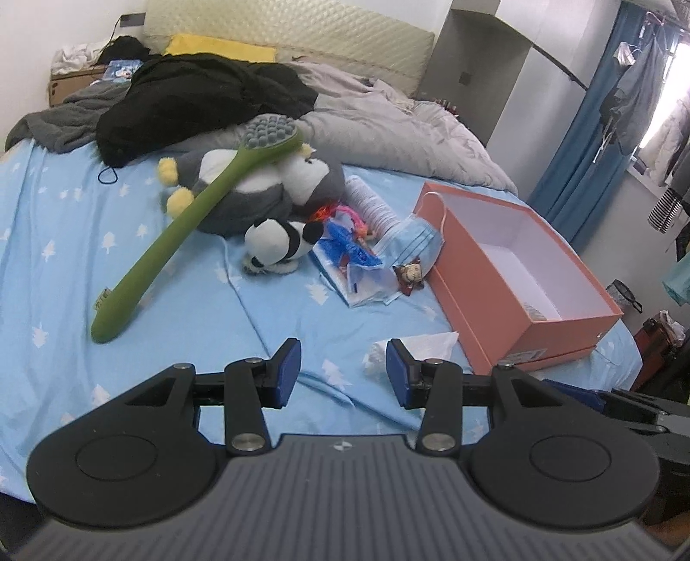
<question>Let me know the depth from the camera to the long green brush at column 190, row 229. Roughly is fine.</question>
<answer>The camera is 15 inches from the long green brush at column 190, row 229.</answer>
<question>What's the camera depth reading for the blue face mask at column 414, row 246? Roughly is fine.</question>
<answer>It's about 21 inches away.</answer>
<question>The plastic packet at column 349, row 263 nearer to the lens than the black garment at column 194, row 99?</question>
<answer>Yes.</answer>
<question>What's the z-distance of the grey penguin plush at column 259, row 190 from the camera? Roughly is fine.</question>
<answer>Estimated at 18 inches.</answer>
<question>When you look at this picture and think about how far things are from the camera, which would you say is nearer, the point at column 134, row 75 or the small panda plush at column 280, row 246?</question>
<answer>It looks like the small panda plush at column 280, row 246 is nearer.</answer>
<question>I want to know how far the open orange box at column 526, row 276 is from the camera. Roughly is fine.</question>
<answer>26 inches, roughly.</answer>
